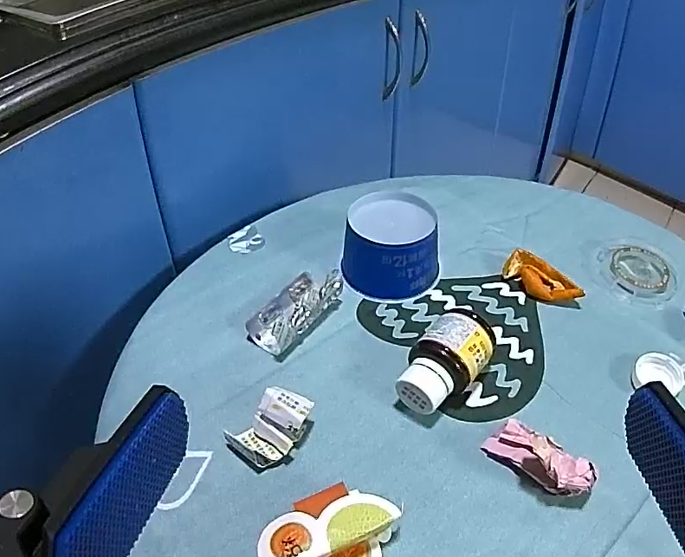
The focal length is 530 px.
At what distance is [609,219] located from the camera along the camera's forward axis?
1.606 feet

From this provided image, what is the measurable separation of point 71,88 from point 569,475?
0.42 metres

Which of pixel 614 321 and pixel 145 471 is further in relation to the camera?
pixel 614 321

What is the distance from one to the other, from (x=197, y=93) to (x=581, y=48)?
48.75 inches

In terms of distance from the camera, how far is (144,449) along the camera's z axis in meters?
0.09

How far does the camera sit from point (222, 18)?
41.9cm

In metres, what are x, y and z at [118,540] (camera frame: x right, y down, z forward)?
(-0.041, 0.047, 0.081)

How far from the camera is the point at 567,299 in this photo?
0.41 metres

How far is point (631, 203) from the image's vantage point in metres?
1.52

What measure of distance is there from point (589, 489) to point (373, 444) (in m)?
0.14

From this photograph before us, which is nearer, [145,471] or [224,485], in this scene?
[145,471]

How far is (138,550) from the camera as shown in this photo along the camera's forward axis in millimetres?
267

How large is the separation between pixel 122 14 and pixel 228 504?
390 mm

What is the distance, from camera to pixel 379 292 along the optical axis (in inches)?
16.16

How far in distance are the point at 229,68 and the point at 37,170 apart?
0.20 meters

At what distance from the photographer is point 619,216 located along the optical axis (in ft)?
1.61

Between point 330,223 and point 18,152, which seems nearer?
point 18,152

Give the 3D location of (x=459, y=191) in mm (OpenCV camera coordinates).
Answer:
(118, -89, 529)

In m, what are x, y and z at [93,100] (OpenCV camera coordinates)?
(-0.194, -0.131, 0.362)

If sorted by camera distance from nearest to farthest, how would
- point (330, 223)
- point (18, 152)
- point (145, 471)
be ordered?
point (145, 471), point (18, 152), point (330, 223)

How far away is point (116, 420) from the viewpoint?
0.34 meters

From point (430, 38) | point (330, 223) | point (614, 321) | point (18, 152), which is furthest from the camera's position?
point (430, 38)

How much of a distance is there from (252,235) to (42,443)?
300mm
